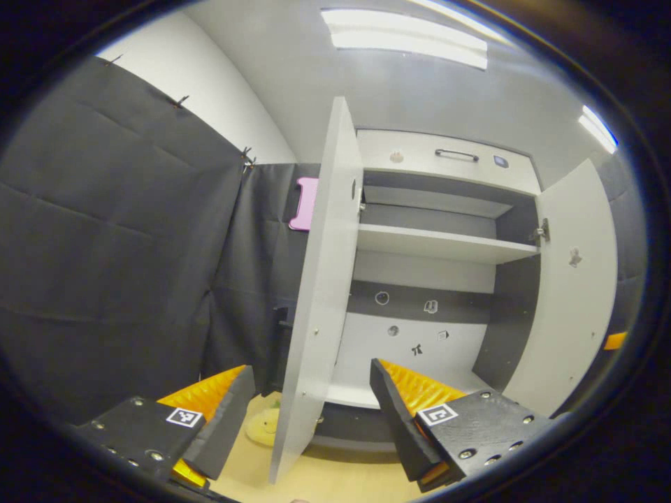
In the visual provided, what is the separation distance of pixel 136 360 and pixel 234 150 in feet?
4.146

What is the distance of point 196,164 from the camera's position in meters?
0.797

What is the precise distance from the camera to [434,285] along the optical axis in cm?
68.4

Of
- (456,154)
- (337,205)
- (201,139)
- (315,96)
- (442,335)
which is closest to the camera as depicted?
(337,205)

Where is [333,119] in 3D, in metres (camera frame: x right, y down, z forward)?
(0.003, -0.203, 0.255)

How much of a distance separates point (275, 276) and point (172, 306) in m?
0.477

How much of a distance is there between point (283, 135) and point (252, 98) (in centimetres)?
72.1

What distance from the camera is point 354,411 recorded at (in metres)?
0.538

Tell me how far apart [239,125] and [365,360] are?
2.035 meters

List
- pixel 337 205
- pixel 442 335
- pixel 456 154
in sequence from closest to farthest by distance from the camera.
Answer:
pixel 337 205
pixel 456 154
pixel 442 335

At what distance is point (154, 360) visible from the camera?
0.545m

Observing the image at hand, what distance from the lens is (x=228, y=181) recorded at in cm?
101.6

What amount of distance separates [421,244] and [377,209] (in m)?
0.280

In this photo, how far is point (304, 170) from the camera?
44.58 inches

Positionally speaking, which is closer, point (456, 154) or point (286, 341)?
point (456, 154)

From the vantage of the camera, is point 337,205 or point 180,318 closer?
point 337,205

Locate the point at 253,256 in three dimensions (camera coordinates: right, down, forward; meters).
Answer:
(-0.376, 0.027, 0.974)

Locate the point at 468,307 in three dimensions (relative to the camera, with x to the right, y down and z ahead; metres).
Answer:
(0.461, 0.209, 0.645)

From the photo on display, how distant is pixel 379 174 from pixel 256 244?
2.301ft

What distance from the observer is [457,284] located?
0.670 metres

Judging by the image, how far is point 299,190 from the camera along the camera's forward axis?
1079mm

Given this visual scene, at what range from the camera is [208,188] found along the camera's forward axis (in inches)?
34.82

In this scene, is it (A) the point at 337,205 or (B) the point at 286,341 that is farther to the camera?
(B) the point at 286,341
